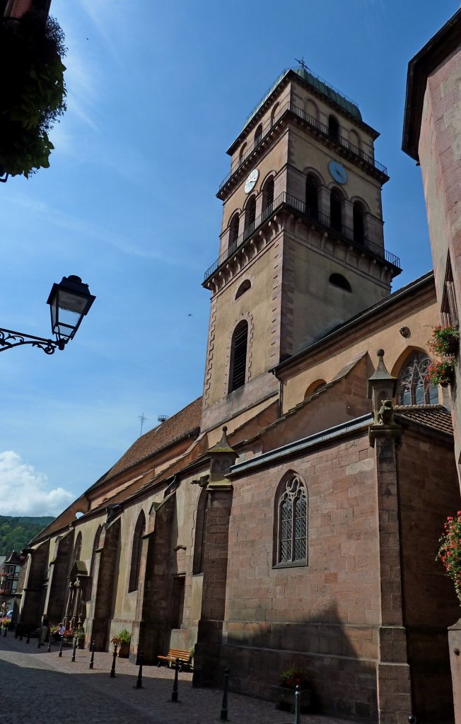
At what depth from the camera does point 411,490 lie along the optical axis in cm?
1038

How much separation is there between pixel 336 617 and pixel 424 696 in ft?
6.17

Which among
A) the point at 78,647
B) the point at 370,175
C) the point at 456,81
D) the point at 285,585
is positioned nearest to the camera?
the point at 456,81

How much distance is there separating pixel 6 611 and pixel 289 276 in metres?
55.9

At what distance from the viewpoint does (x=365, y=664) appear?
30.6 feet

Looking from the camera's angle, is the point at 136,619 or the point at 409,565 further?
the point at 136,619

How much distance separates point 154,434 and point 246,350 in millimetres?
18286

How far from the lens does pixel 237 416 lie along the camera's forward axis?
23172 millimetres

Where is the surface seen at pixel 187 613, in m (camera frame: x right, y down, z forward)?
(-1.34, 7.86, 17.64)

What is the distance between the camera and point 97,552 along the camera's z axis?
2612cm

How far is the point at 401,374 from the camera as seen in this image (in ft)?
52.4

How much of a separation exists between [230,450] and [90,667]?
7.81 meters

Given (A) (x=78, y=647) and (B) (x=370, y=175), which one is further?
(B) (x=370, y=175)

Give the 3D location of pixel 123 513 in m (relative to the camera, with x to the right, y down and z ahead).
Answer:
(-5.06, 7.17, 26.67)

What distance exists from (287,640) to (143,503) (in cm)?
1410

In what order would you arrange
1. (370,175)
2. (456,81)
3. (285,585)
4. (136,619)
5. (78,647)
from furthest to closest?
(370,175) → (78,647) → (136,619) → (285,585) → (456,81)

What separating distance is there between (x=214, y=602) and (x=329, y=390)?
21.2ft

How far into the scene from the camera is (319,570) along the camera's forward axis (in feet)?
36.1

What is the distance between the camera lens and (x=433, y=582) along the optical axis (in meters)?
9.96

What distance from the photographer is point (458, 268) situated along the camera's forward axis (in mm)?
8211

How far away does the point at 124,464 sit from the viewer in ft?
139

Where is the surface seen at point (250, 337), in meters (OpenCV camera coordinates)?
(0.87, -1.06, 24.44)
